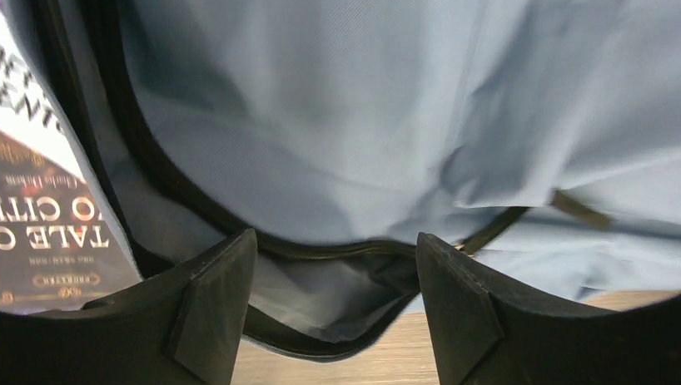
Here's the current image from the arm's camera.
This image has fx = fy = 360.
1. quick q: pixel (264,152) under 5 in from the cam? True or false?
false
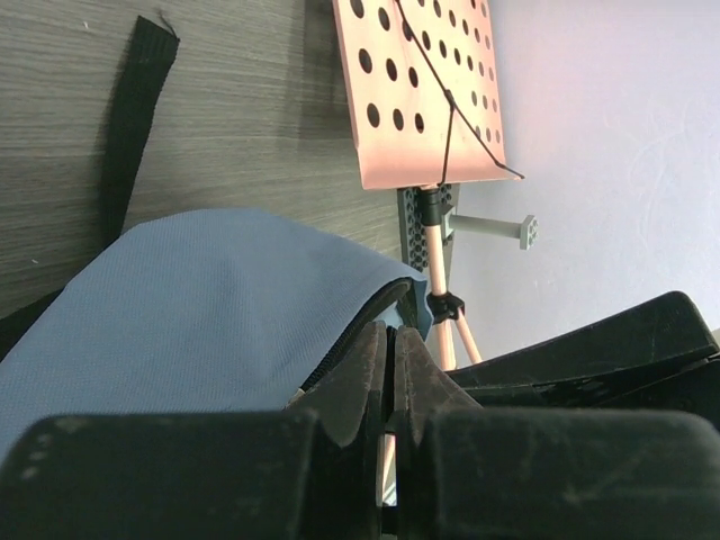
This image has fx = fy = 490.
2. quick q: pixel (46,99) under 5 in from the cam? True or false?
false
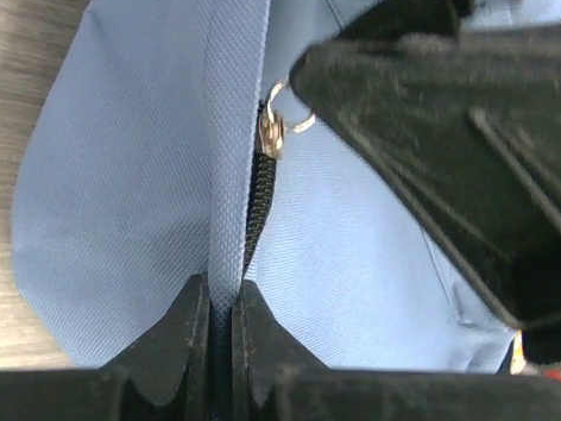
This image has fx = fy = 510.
3. quick q: pixel (346,36) under 3 in from the cam? True or false?
false
